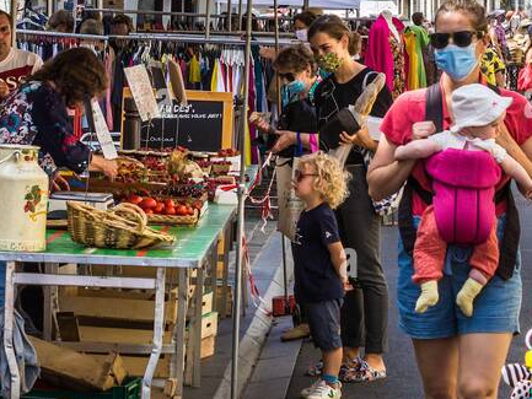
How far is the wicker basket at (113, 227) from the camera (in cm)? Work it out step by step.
Edges: (68, 232), (172, 239)
Real span ≈ 42.2 cm
Span in the image = √((172 − 68)² + (239 − 232)²) = 104 px
Focal length ≈ 1660 px
Distance from the camera = focal length × real span ÷ span in the image = 1660 × 42.2 ÷ 104 = 673.6 cm
